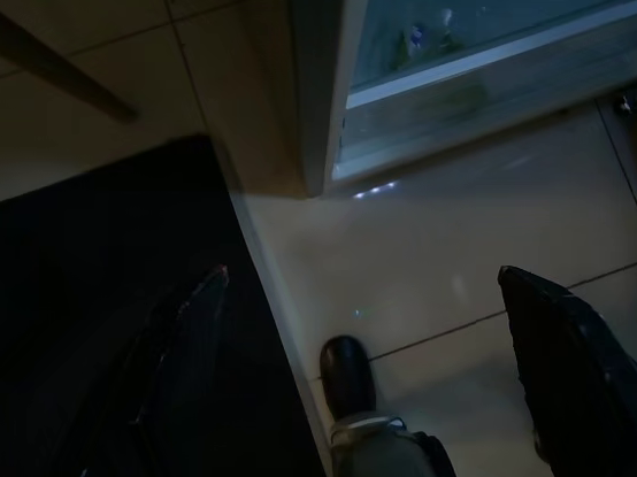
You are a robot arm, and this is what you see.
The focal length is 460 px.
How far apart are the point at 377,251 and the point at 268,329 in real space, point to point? approx. 0.194 m
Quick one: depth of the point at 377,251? approx. 0.673 m
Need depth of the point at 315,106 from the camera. approx. 0.288 m
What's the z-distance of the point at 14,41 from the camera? approx. 0.458 m
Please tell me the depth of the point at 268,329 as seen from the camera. approx. 0.666 m
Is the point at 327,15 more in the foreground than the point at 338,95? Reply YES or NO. YES
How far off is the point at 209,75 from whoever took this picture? approx. 0.683 m
